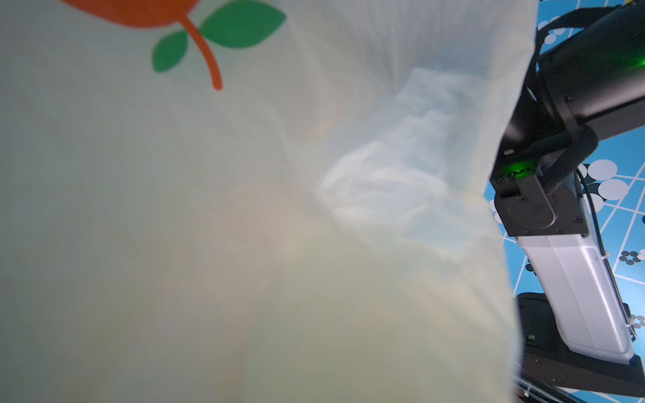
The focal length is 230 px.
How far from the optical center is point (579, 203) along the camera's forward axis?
8.00 inches

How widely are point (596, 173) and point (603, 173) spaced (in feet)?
0.036

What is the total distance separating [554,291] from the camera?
0.251m

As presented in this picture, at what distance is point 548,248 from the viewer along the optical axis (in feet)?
0.761

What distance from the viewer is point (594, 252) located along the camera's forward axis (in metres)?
0.218

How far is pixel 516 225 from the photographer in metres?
0.223

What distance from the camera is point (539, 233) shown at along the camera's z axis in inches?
8.85

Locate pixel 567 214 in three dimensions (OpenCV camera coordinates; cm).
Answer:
(21.4, 2.3, 20.9)

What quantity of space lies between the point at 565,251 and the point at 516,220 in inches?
2.52

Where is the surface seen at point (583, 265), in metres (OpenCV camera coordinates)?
(0.245, 0.072, 0.223)

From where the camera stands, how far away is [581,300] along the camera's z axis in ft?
0.787

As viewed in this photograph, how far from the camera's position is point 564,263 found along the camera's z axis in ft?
0.760

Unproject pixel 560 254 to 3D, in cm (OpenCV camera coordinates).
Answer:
(22.8, 6.4, 23.0)

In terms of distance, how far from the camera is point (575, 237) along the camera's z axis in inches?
8.50
